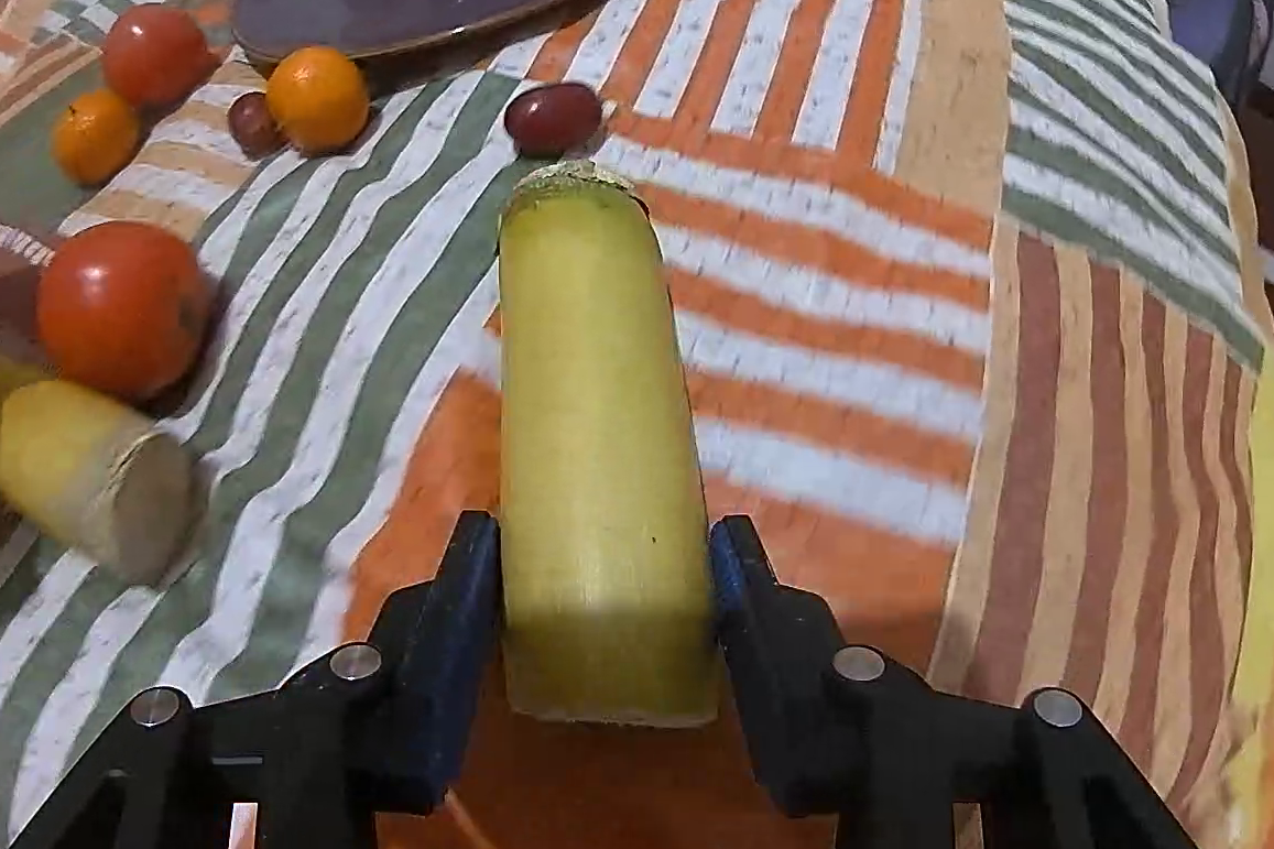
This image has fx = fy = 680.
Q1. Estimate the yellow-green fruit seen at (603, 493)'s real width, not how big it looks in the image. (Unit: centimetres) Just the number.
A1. 3.4

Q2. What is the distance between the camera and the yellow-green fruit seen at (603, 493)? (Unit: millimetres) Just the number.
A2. 109

